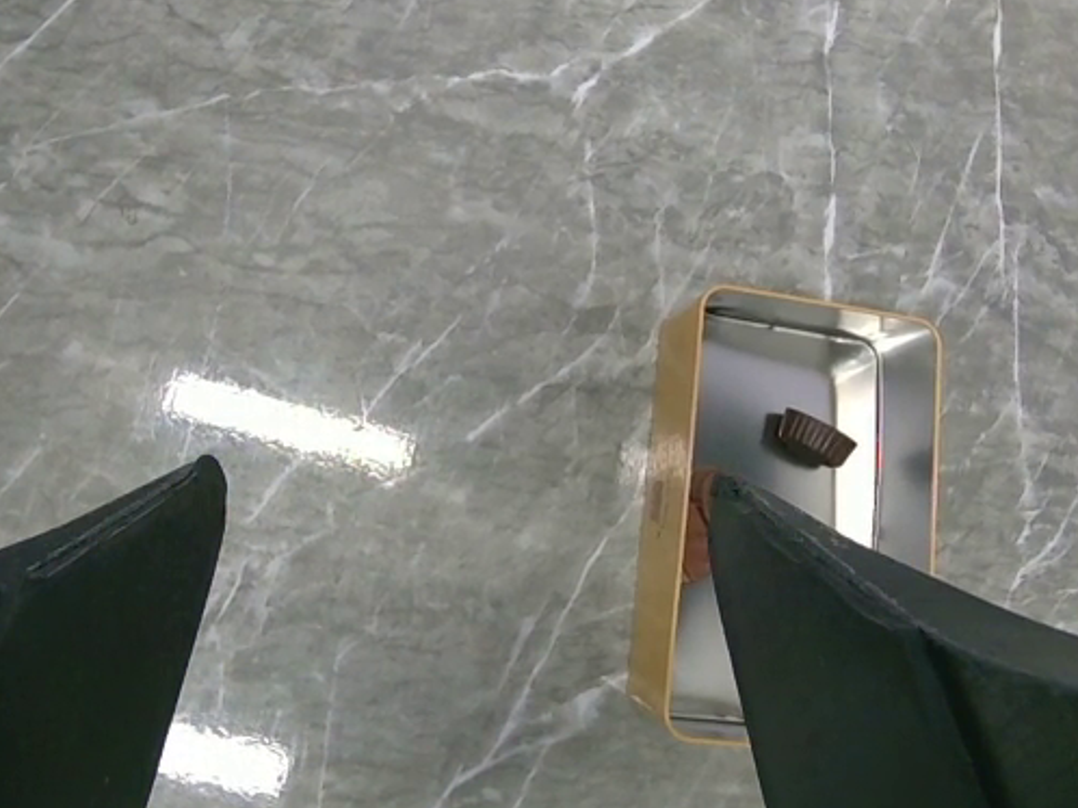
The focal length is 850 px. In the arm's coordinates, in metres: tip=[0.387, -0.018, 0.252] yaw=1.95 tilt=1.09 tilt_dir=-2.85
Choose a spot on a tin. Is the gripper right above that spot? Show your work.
Tin: pixel (678, 514)
Going straight down, the gripper lands at: (395, 527)
Offset right in the image ≈ 0.118 m
Offset up in the image ≈ 0.007 m
Image right, in the arm's axes = (cos(yaw), sin(yaw)) = (cos(1.95), sin(1.95)) = (-0.370, 0.929)
Image up, in the arm's axes = (-sin(yaw), cos(yaw)) = (-0.929, -0.370)
Move = offset right × image right + offset up × image up = 0.118 × (-0.370, 0.929) + 0.007 × (-0.929, -0.370) = (-0.050, 0.107) m
Target = tip + move = (0.387, -0.018) + (-0.050, 0.107) = (0.337, 0.089) m
Length of the move = √((-0.050)² + 0.107²) = 0.118 m
Lined up (within 0.02 m)? 0.118 ≥ 0.02, so no
